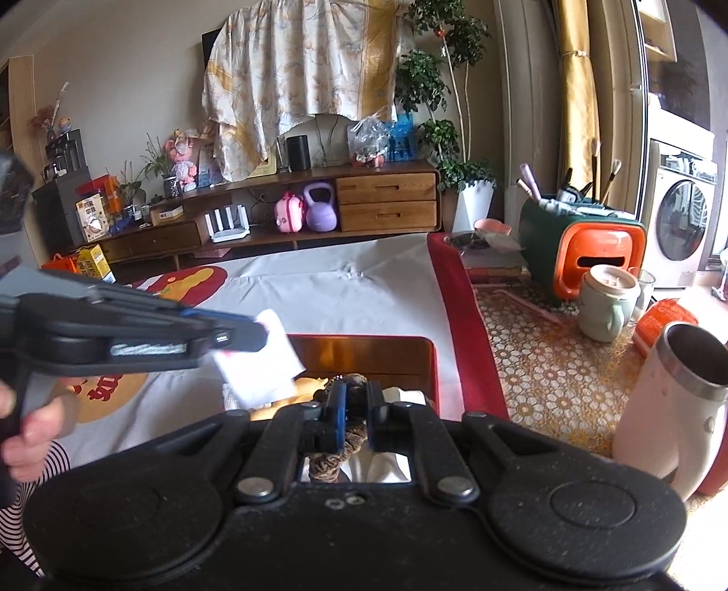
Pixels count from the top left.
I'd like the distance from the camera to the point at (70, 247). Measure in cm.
180.2 cm
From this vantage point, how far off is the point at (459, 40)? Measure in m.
1.202 m
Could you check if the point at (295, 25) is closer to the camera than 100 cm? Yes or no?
no
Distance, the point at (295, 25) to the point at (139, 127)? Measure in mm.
1232 mm
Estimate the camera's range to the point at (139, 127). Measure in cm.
169.0 cm
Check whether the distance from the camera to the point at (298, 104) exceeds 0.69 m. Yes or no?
yes
